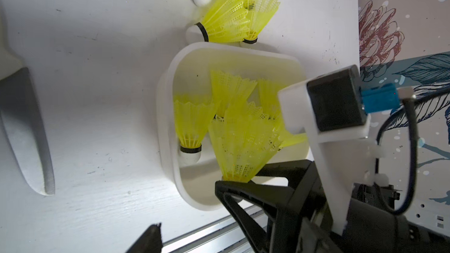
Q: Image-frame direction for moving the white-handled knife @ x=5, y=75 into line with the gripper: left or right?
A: Right
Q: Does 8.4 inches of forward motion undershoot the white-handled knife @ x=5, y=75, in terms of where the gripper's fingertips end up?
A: No
